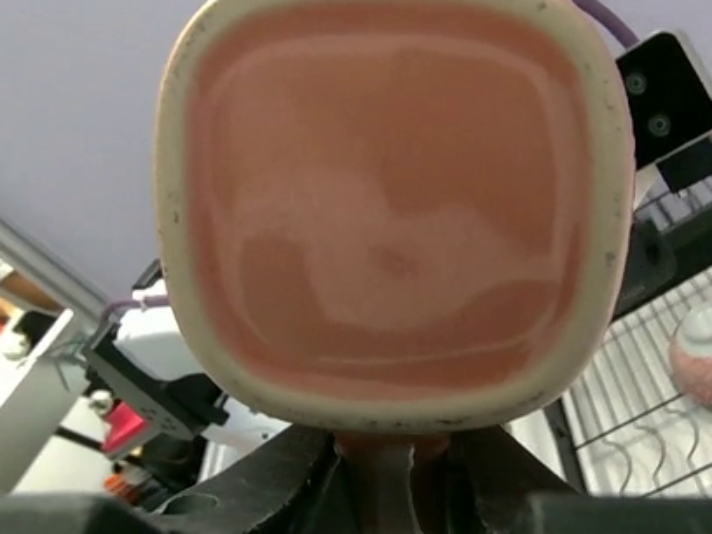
Please determine whether point [632, 512] is closer to the camera than point [360, 248]. Write 1 for yes and 0 for no.
1
Give me the difference in range between point [35, 180] and point [337, 370], the first being farther. Use centimeters. Number only.
68.1
Nearer to camera: point [95, 243], or point [203, 100]?
point [203, 100]
What's the camera's distance to point [451, 433] (centimeters)? Number only.
9.8
